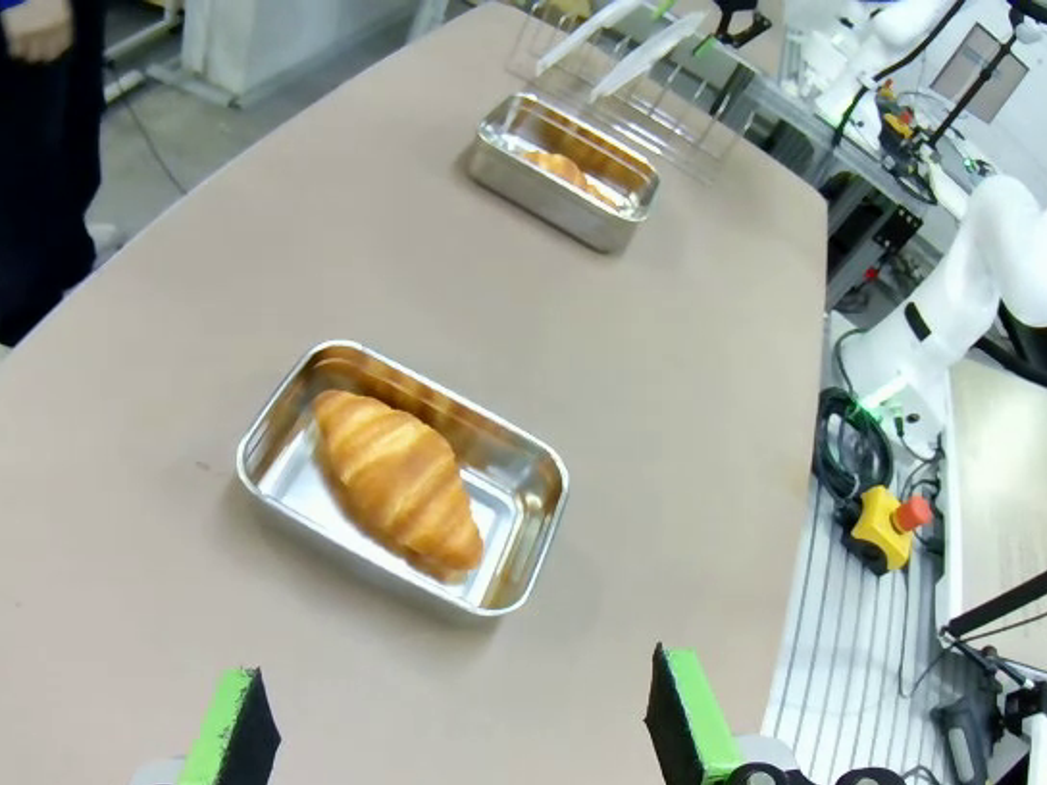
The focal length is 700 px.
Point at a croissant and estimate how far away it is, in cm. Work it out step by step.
Location: (393, 466)
Edges: (370, 399), (424, 564)
Span in the image = √((424 − 370)² + (564 − 399)²) = 174 px
Actual span ≈ 10.8 cm
Distance from the camera = focal length × actual span ÷ span in the image = 700 × 10.8 ÷ 174 = 43.4 cm
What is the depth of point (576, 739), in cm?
41.1
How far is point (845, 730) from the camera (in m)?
0.632
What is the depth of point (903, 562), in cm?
71.3
